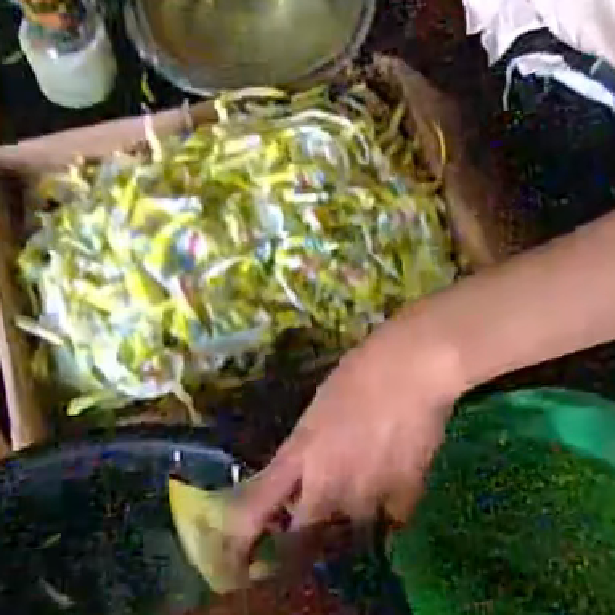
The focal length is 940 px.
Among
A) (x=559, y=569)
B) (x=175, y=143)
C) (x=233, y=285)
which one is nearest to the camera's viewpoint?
(x=559, y=569)

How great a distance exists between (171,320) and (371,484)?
0.257m

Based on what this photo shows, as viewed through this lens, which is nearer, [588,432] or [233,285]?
[588,432]

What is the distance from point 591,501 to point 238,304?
0.300 meters

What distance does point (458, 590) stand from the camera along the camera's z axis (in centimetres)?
39.7

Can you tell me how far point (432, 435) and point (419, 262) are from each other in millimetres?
284

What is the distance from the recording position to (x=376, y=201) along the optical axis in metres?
0.674

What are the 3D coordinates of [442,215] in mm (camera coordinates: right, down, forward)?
(102, -70, 705)

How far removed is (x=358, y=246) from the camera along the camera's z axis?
66.7 cm

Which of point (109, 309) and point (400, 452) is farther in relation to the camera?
point (109, 309)

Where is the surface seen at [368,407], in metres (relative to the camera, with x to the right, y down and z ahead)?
(0.027, 0.044, 0.422)

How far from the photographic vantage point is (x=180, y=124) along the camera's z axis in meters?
0.725

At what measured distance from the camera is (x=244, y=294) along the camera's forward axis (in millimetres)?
639

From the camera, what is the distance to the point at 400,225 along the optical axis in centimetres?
68.2

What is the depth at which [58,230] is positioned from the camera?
27.55 inches

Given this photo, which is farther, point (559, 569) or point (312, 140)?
point (312, 140)

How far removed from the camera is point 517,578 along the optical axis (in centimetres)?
39.9

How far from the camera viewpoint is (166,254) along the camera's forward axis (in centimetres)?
63.1

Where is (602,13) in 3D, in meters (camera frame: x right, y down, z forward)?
(0.204, -0.203, 0.629)

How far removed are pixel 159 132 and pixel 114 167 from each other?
0.049m

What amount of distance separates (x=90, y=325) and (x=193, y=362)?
81 mm

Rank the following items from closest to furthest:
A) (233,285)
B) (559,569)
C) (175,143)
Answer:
(559,569)
(233,285)
(175,143)

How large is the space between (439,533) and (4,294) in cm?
40.6
